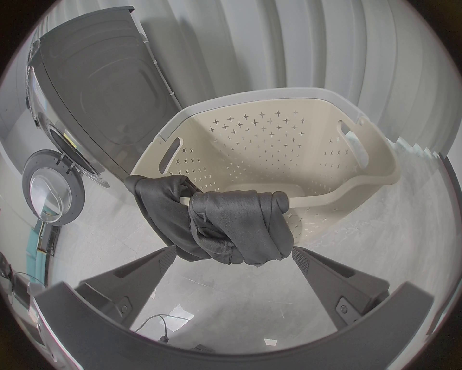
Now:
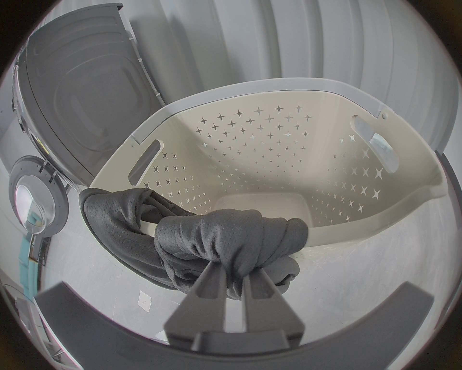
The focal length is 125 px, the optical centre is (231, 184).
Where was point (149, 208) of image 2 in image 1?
[184, 188]
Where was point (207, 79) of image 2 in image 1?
[217, 79]
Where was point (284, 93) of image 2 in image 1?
[283, 100]
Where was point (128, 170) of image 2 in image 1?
[158, 162]
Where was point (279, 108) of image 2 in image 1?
[278, 113]
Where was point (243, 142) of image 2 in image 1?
[249, 140]
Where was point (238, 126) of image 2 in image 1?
[244, 126]
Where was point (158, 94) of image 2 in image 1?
[172, 93]
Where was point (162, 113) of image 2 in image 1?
[182, 115]
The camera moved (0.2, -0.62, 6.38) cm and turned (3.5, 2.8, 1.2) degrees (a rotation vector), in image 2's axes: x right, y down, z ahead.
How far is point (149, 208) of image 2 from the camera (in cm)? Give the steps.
Same point in image 1: (184, 188)
Lens distortion: too large to triangulate
Depth by eye: about 9.3 cm
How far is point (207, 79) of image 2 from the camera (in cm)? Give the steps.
Same point in image 1: (217, 79)
Lens distortion: too large to triangulate
Depth by eye: about 41.8 cm
